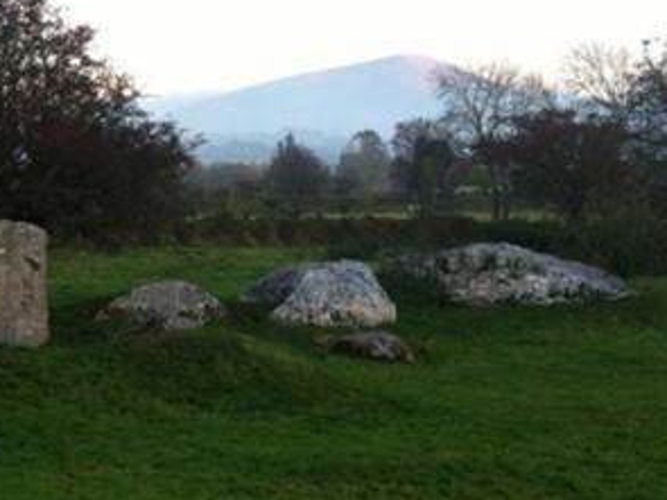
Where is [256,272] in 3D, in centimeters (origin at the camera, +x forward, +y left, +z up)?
(2670, 199, -58)

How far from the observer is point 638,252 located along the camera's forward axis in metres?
26.2

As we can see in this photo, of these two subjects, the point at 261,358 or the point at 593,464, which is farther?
the point at 261,358

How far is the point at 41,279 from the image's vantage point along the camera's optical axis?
15.0 m

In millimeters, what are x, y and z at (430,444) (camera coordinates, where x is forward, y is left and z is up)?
(11716, -1099, -2197)

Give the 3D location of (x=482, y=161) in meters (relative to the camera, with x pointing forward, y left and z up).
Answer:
(38.80, -5.62, 3.32)

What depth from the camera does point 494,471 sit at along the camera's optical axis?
1077 cm

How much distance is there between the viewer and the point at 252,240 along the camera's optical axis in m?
36.3

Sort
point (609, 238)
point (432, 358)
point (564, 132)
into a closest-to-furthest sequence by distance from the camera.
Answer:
point (432, 358) → point (609, 238) → point (564, 132)

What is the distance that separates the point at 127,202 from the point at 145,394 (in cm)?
453

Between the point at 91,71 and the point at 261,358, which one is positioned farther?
the point at 91,71

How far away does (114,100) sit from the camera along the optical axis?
17345 millimetres

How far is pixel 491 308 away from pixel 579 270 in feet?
8.94

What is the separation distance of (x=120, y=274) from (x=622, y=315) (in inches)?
480

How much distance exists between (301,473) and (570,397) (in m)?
5.16

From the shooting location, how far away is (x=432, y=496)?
1002 centimetres

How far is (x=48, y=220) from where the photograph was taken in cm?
1634

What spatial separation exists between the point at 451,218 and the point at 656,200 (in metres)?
8.59

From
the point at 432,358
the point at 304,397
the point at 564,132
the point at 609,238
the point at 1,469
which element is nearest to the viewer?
the point at 1,469

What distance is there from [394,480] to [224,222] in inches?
1064

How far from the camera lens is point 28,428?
1161 cm

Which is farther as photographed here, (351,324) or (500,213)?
(500,213)

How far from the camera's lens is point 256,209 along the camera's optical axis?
41.1 m
